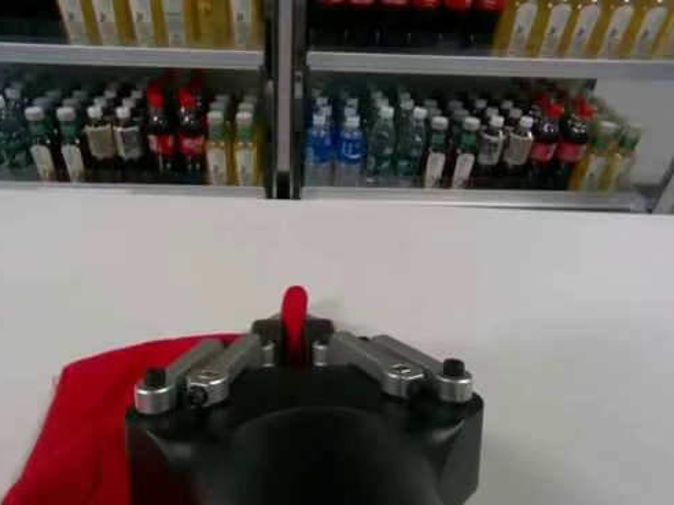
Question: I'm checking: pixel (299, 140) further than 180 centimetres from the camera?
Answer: no

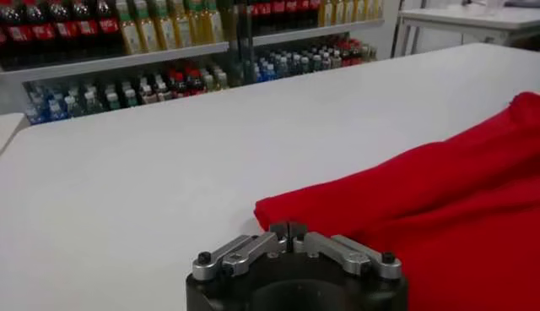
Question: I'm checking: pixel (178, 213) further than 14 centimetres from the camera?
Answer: yes

